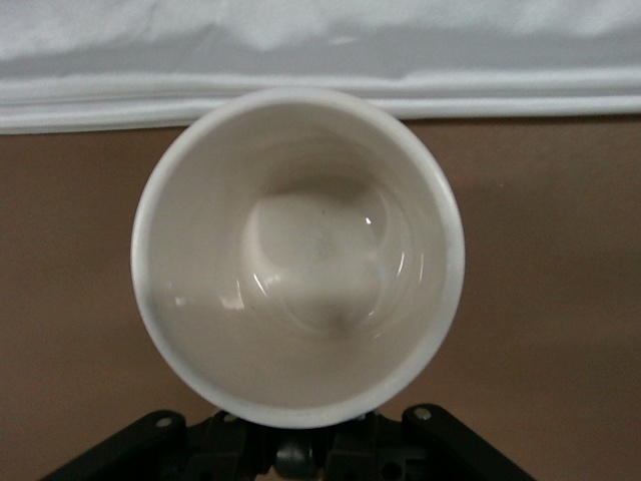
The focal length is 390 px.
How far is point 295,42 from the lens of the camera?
0.240 m

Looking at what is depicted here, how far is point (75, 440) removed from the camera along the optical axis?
0.951ft

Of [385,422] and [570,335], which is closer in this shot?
[385,422]

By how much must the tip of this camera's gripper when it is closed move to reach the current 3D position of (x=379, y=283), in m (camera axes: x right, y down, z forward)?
(0.035, -0.042, 0.006)

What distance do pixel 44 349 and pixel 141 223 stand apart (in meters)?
0.262

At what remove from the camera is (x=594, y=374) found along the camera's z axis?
0.223 metres

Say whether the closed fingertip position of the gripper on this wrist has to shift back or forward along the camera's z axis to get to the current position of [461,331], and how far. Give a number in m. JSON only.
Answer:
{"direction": "forward", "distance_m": 0.072}

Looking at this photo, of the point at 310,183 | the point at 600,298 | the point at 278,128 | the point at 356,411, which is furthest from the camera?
the point at 600,298

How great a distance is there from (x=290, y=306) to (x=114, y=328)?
0.178 m

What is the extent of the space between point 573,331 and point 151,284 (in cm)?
23.1

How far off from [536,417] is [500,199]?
0.432 ft

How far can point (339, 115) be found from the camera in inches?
4.08

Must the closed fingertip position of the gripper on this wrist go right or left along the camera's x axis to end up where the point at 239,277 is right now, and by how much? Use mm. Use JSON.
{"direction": "left", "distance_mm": 24}

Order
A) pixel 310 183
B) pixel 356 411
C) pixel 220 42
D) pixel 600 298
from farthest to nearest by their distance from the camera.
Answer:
pixel 220 42 > pixel 600 298 > pixel 310 183 > pixel 356 411

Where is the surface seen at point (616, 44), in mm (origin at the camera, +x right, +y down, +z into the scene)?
(163, -109, 213)

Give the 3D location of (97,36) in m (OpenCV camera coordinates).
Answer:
(-0.150, -0.136, 0.255)

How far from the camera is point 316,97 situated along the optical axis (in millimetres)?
99

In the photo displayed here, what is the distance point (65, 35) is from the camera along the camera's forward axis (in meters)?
0.258

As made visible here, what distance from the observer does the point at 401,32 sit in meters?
0.231

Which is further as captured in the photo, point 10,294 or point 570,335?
point 10,294

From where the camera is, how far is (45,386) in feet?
0.961

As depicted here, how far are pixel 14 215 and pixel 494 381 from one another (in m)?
0.358

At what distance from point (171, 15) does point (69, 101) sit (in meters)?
0.092

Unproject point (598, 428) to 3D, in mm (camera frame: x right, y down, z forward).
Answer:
(160, 108, 223)

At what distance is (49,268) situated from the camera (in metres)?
0.287

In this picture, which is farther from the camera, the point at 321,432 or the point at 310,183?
the point at 310,183

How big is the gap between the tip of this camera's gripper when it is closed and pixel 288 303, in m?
0.034
